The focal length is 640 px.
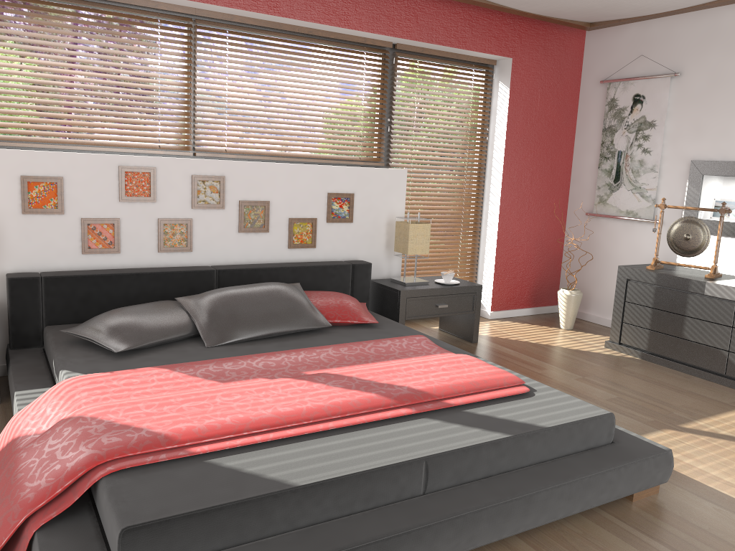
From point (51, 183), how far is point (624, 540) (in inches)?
124

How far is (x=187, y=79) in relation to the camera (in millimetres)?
3925

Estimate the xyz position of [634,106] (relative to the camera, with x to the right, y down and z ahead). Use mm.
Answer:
(2082, -1320, 4969)

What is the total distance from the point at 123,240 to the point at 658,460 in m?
2.92

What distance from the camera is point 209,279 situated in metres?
3.74

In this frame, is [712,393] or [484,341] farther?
[484,341]

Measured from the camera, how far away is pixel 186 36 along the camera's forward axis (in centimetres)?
389

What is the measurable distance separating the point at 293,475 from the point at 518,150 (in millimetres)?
3965

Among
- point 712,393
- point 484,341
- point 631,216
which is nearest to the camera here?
point 712,393

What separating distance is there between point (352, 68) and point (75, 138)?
1881mm

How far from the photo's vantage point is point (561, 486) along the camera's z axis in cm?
215

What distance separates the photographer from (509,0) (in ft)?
14.1

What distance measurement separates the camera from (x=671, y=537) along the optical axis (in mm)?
2199

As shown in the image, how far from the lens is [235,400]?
2.28 m

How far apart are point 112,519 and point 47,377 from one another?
60.1 inches

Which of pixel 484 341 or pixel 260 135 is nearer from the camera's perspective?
pixel 260 135

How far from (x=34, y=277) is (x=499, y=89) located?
3.66 metres

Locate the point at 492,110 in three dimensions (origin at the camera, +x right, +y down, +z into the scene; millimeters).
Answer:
(1019, -1354, 5208)

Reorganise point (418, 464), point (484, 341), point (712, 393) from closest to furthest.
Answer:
point (418, 464), point (712, 393), point (484, 341)

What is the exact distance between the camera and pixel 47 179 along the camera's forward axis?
3368mm

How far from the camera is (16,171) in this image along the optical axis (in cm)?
330

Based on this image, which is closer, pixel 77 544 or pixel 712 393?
pixel 77 544

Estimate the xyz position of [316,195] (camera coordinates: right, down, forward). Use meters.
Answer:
(-0.34, -0.53, 4.20)
